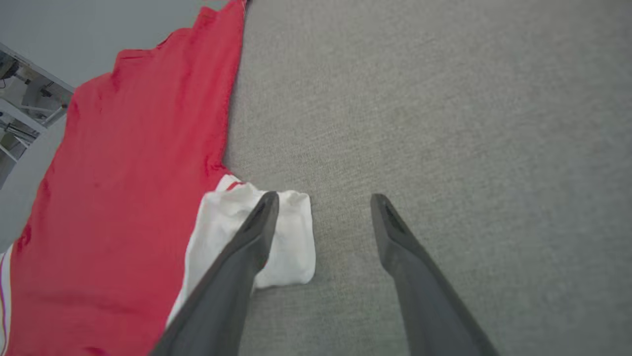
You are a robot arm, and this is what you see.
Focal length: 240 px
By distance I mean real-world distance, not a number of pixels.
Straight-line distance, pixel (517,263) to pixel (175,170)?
Looks like 0.23 m.

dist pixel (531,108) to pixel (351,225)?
0.11 m

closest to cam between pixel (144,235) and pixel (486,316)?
Pixel (486,316) sits closer.

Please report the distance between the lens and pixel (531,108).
0.12 m, roughly.

